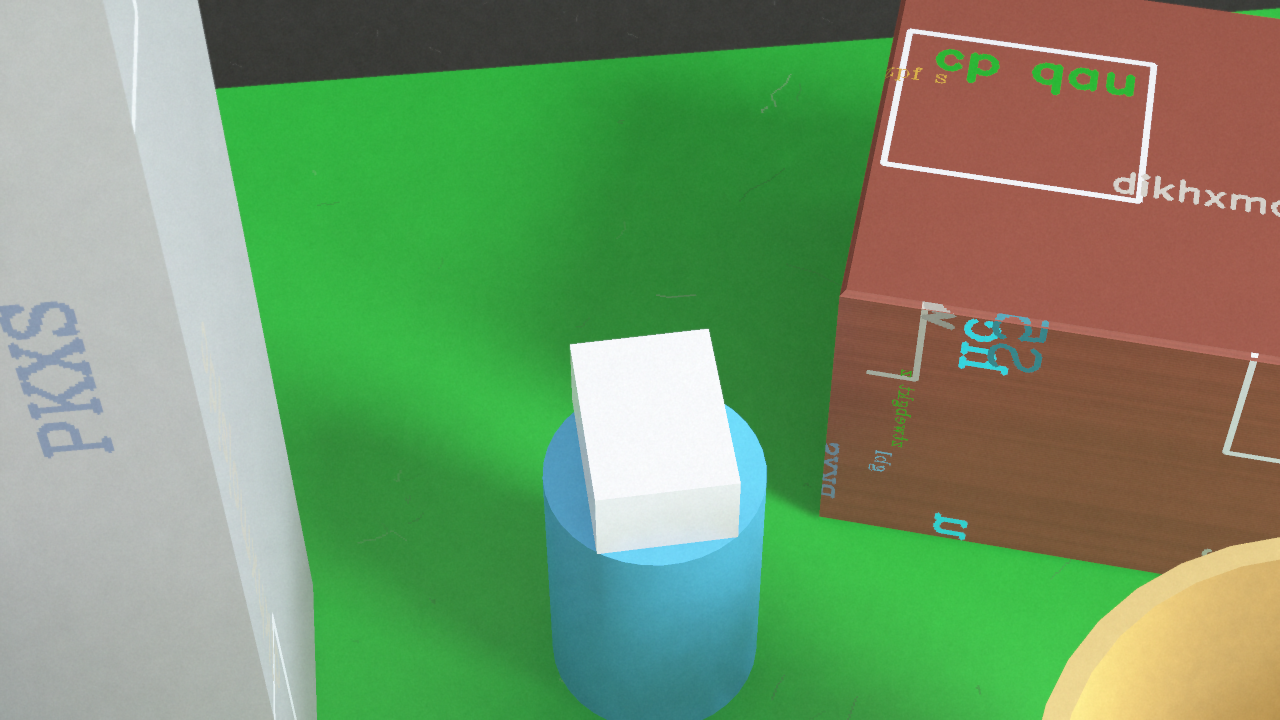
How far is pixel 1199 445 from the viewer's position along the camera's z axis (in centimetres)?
35.2

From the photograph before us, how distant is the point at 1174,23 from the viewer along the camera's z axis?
0.376m

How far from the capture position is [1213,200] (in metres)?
0.353

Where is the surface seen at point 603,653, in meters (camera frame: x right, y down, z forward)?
(-0.005, 0.042, 0.349)

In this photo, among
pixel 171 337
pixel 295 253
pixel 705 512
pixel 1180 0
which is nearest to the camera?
pixel 171 337

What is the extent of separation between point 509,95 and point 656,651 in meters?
0.137

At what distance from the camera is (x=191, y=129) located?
26.4cm

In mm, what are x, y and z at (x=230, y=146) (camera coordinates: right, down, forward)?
(-74, -38, 437)

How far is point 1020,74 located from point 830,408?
0.193 ft

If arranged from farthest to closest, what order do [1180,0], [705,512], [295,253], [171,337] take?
[1180,0] → [295,253] → [705,512] → [171,337]

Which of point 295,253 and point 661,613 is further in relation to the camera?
point 295,253

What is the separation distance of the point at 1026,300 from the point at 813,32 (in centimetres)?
37.3

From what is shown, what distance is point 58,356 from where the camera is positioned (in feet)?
0.789

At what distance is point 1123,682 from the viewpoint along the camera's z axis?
0.287m

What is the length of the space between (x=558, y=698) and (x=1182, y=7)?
0.144 meters

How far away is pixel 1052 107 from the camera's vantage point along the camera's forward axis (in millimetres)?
365

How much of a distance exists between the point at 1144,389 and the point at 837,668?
64 mm

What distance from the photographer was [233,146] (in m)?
0.437

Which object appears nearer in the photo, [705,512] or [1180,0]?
[705,512]

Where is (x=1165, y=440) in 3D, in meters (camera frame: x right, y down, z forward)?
(0.076, 0.012, 0.353)

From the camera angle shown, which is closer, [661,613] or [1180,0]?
[661,613]

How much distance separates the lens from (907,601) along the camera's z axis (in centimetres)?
37.6

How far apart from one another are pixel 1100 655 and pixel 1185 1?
466mm
